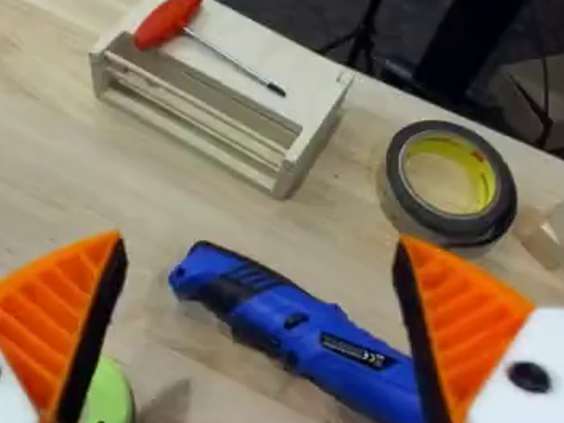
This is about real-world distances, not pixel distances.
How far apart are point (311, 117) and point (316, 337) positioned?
6.66 inches

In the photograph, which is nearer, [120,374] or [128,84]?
[120,374]

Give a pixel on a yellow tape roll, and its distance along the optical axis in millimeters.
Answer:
(449, 177), 515 millimeters

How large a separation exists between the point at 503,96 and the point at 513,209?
1415 millimetres

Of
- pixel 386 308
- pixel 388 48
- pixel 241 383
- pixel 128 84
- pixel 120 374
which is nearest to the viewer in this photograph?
pixel 120 374

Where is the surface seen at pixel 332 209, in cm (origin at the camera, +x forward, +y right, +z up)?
(47.9, 4.0, 0.2)

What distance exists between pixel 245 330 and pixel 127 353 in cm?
8.2

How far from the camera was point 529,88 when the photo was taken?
67.53 inches

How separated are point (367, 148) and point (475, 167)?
0.297ft

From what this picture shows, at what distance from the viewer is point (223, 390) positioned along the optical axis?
39.0 cm

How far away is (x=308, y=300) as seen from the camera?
396mm

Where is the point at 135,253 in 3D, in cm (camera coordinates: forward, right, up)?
(42.6, -10.9, -3.1)

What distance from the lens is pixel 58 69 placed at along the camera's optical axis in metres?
0.496

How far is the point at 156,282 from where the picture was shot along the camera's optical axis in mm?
418

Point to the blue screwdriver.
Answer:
(300, 338)

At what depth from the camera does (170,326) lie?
1.327ft

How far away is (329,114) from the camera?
464 millimetres

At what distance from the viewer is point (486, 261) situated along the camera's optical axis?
19.03 inches

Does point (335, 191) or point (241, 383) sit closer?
point (241, 383)
